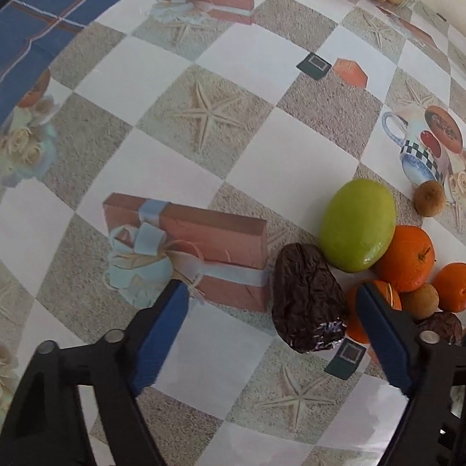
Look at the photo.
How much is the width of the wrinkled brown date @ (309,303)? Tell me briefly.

Maybe 3.3 centimeters.

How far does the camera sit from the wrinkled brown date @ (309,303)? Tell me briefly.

Close to 11.3 centimeters.

